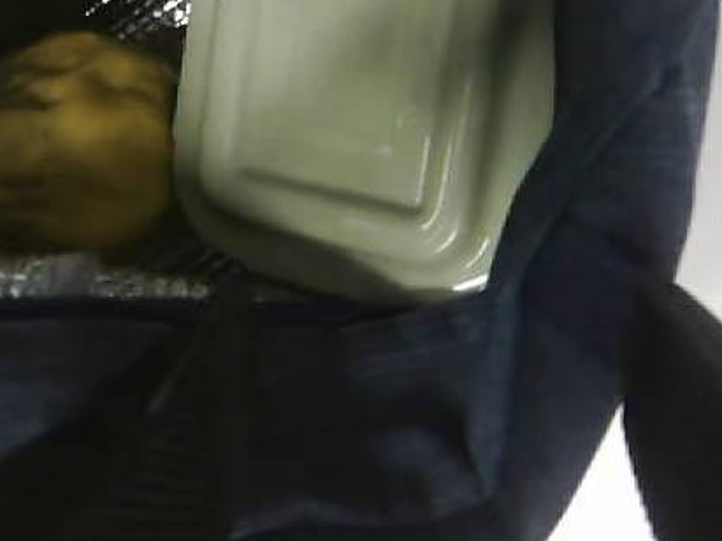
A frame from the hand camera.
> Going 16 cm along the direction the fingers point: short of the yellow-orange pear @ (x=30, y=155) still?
No.
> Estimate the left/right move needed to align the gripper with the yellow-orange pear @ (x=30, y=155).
Roughly 93 mm left for the yellow-orange pear @ (x=30, y=155).
